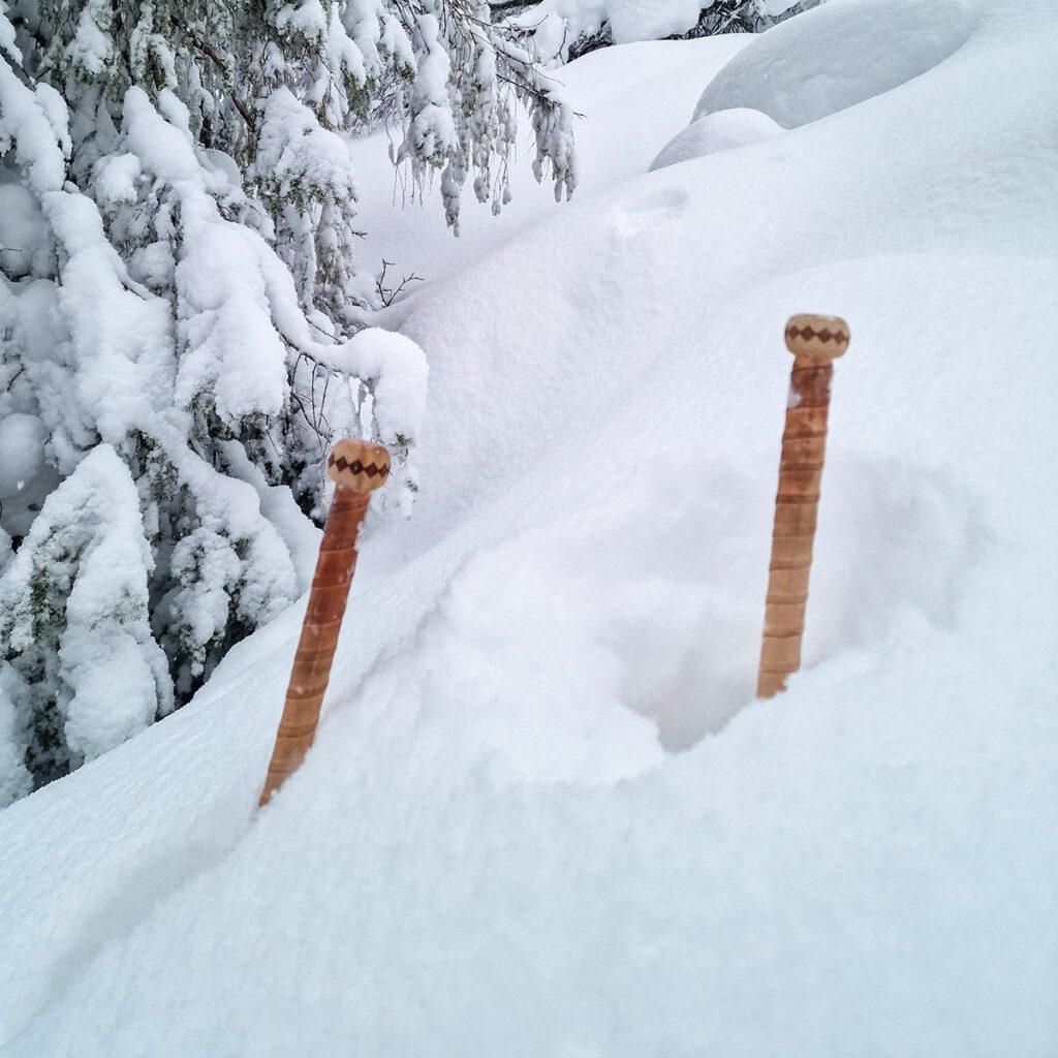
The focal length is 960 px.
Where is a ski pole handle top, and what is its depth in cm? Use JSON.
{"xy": [358, 465], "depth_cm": 72.0}
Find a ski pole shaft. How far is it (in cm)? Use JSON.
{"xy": [798, 493], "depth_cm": 71.1}
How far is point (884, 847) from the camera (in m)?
0.59
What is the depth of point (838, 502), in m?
0.86
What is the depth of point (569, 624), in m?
0.85
